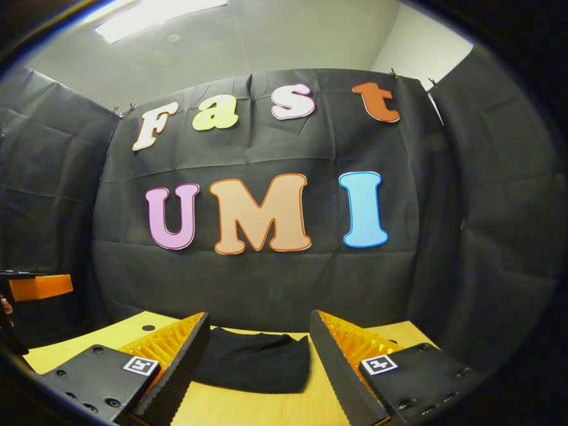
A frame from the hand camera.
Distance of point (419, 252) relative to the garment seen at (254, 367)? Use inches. 26.5 in.
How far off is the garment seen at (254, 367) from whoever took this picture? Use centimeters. 35.7 cm.
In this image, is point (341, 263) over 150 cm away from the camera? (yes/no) No.
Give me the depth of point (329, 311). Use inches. 25.1 in.
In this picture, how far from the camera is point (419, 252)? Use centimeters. 64.1 cm.
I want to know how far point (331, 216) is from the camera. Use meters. 0.703 m.
